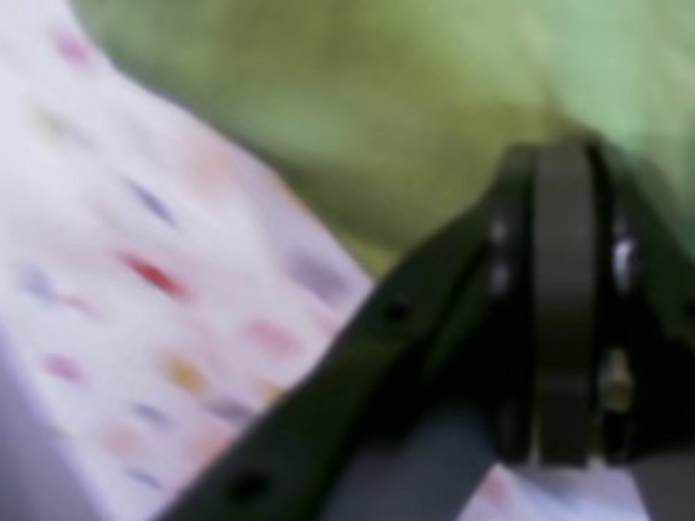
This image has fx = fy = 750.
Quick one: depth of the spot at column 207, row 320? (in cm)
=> 18.1 centimeters
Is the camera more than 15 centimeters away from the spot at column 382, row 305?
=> No
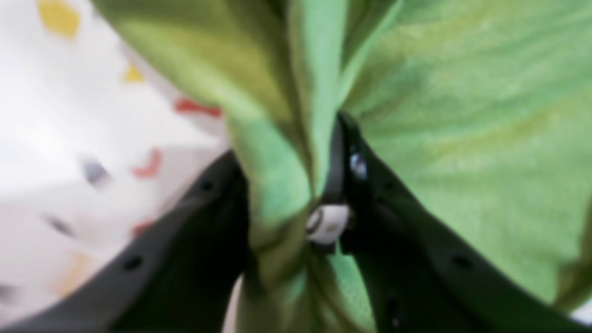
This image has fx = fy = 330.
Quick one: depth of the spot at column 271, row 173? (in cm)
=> 9.0 centimeters
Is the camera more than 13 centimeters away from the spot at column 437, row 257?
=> No
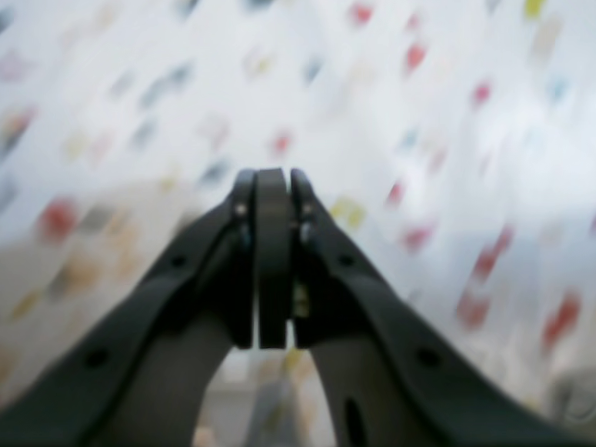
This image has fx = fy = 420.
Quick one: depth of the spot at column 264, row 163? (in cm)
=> 15.0 centimeters
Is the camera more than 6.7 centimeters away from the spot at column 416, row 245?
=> Yes
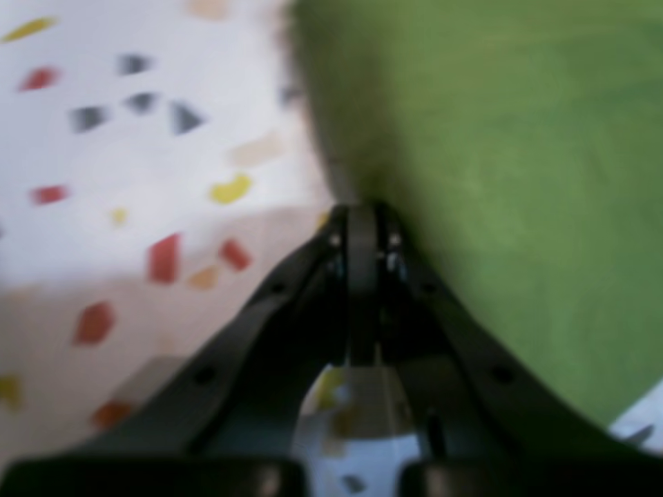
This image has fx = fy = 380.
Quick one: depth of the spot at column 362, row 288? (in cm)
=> 9.5 centimeters
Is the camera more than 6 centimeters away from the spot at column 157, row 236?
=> Yes
